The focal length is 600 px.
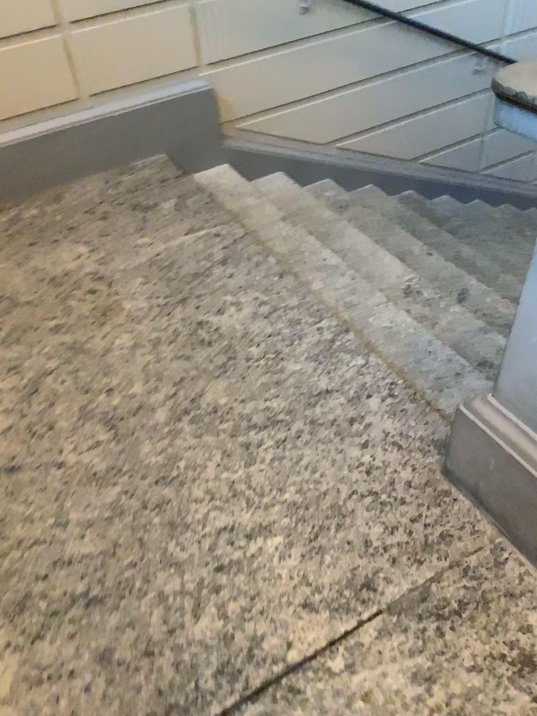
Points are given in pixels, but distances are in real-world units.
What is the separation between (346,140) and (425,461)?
253 cm

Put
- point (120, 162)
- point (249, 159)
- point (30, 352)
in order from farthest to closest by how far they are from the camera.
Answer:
point (249, 159), point (120, 162), point (30, 352)

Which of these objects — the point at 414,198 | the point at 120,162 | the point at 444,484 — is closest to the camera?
the point at 444,484

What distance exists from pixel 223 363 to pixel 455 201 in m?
2.98

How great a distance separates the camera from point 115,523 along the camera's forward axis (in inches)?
59.6

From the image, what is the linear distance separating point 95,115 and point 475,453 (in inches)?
89.8

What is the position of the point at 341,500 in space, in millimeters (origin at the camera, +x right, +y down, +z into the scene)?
(187, 379, 1505)

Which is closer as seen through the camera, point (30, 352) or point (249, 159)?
point (30, 352)

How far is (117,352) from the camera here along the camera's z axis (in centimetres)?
197

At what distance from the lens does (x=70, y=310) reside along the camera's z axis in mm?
2156

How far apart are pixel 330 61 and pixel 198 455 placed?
247 centimetres

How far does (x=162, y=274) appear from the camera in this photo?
2.27 m

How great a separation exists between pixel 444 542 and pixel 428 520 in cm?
7

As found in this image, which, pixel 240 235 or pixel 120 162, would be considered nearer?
pixel 240 235

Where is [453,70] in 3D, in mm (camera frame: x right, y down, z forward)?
(1142, -1723, 3662)

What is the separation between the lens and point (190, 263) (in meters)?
2.31

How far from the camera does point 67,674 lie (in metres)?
1.26

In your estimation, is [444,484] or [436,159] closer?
[444,484]

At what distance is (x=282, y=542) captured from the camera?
1437mm

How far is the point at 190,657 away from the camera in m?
1.26

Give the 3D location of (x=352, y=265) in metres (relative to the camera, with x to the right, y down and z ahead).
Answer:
(0.37, -0.37, 2.61)

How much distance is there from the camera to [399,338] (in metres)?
2.14

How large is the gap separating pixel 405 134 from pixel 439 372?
90.2 inches
